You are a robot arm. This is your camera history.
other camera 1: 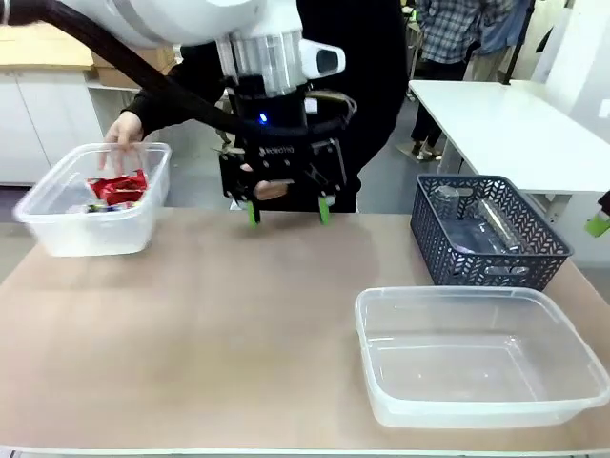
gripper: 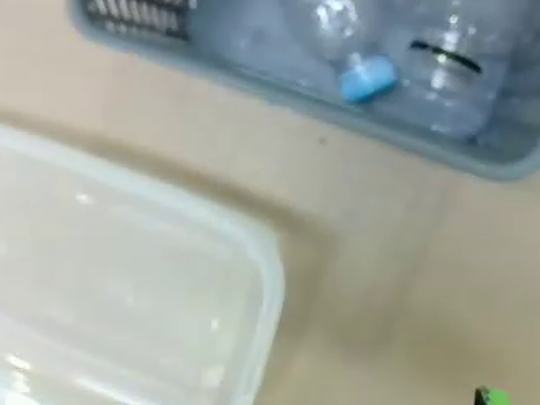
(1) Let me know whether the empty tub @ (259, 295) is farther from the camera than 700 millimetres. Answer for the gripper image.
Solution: no
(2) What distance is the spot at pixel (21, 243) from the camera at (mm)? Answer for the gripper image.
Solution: 413
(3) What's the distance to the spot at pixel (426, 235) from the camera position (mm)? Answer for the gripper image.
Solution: 357
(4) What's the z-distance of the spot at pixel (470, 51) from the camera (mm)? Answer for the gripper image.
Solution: 336
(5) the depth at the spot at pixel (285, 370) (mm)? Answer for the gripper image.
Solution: 385
